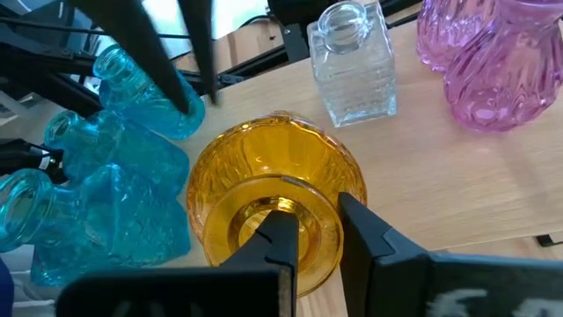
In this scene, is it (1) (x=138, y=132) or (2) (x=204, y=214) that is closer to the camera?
(2) (x=204, y=214)

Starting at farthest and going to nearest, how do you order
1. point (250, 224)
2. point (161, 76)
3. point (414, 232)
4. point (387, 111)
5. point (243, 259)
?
point (387, 111), point (414, 232), point (161, 76), point (250, 224), point (243, 259)

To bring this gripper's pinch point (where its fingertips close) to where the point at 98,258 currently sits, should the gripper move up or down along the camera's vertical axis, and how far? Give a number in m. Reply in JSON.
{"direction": "down", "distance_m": 0.044}

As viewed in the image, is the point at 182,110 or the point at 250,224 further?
the point at 182,110

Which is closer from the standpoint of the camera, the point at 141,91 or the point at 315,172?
the point at 315,172

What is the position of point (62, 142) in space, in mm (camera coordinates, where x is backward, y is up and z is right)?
(-204, 12, -163)

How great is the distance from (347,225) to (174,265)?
0.220m

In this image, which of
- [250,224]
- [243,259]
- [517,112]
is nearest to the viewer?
[243,259]

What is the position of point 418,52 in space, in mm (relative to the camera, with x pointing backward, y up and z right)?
(-240, 90, 111)

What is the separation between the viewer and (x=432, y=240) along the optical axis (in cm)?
19.0

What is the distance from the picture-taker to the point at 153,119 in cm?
26.2

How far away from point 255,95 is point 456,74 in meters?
0.180

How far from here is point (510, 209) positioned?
0.591 feet

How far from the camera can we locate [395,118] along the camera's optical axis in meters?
0.230

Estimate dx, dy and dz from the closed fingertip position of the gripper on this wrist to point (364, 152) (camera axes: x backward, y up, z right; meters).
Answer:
(-0.120, 0.023, 0.052)

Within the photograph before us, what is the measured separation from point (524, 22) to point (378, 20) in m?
0.077

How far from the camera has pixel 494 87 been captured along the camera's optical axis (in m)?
0.154

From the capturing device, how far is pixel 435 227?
192 mm

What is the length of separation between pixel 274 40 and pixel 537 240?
0.469 m

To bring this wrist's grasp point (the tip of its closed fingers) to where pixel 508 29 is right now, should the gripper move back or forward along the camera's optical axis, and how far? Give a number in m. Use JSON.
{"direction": "forward", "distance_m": 0.025}

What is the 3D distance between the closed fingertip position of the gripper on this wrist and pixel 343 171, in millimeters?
18

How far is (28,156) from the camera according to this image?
0.521 m

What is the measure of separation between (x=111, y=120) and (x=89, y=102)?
244mm

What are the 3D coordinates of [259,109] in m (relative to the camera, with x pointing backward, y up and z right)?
(-0.283, 0.049, -0.027)

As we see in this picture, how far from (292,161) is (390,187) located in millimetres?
133

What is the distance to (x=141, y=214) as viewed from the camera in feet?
0.663

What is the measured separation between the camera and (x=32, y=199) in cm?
15.9
